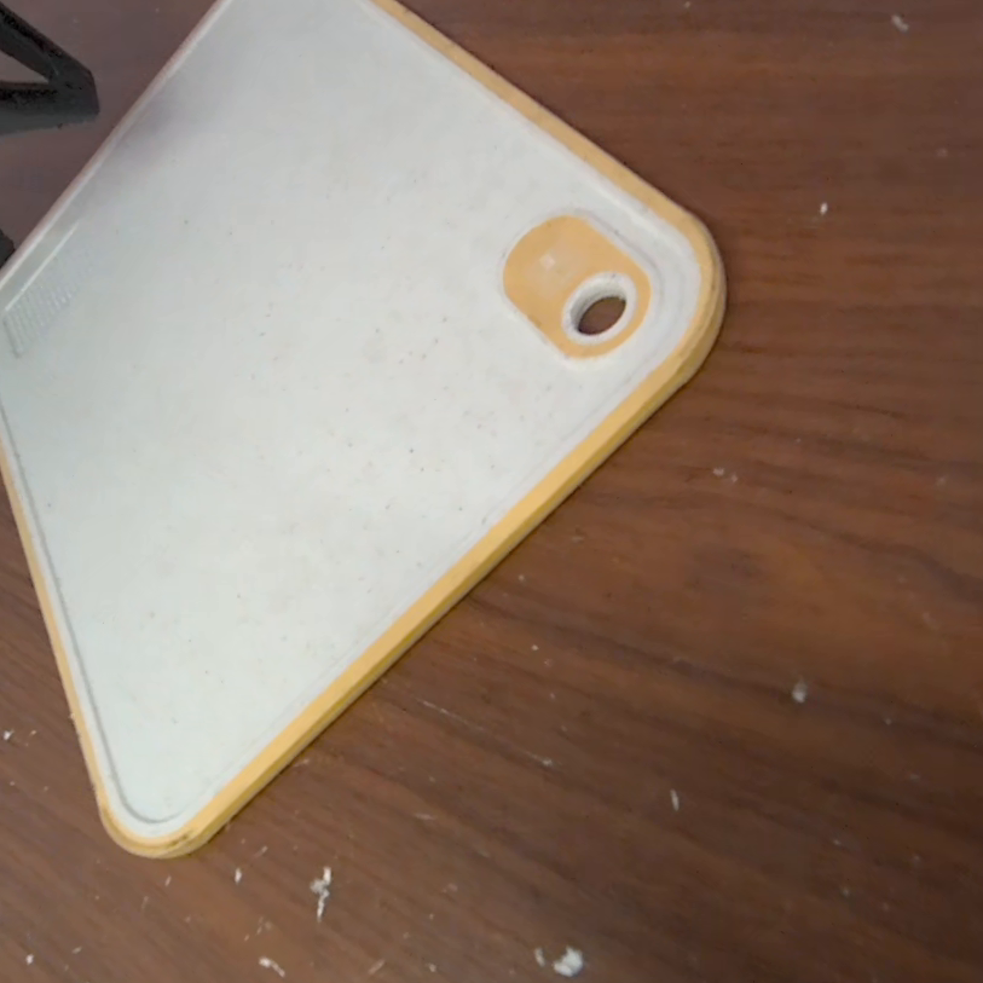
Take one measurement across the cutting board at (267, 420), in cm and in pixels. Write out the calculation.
True size: about 20.3 cm
Opposite edges: (63, 677), (525, 97)
Size in the image = sqrt((525 - 63)^2 + (677 - 97)^2) = 742 px
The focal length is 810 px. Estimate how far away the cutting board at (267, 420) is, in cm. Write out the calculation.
Depth = focal length * true size / size in the image = 810 * 20.3 / 742 = 22.2 cm
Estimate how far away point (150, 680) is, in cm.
23.0
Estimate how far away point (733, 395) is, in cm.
16.7
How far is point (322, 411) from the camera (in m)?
0.23
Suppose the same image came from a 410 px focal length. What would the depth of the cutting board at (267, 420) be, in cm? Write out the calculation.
Depth = focal length * true size / size in the image = 410 * 20.3 / 742 = 11.2 cm
